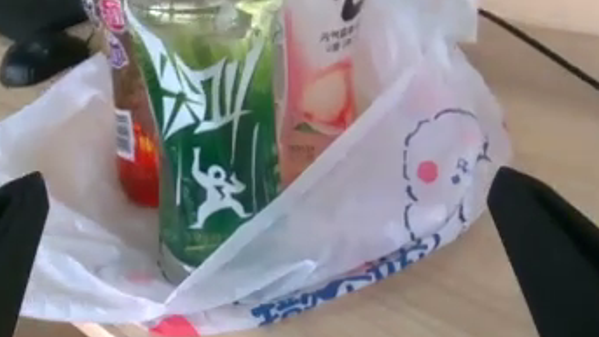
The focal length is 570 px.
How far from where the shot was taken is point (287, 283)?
0.282m

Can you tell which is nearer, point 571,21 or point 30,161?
point 30,161

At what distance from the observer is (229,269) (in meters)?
0.276

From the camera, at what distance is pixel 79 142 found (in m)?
0.358

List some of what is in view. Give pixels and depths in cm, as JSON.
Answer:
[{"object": "green-labelled bottle", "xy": [198, 109], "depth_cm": 23.6}, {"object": "bag", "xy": [425, 196], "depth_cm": 29.8}]

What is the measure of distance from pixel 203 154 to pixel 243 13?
65mm

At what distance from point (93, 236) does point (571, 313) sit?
24.5cm

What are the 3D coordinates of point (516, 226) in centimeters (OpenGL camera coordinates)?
(4.3, -1.2, -12.2)

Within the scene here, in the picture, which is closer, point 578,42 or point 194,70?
point 194,70

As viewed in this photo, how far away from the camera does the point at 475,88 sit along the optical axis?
337 millimetres

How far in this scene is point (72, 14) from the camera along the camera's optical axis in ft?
1.965

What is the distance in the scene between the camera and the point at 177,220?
277mm

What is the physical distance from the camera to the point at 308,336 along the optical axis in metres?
0.284

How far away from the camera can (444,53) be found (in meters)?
0.327

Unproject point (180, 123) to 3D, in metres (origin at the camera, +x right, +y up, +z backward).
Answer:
(-0.051, 0.019, -0.243)

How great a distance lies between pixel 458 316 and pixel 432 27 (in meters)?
0.159

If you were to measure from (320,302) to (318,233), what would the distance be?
1.69 inches

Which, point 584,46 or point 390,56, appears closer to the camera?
point 390,56
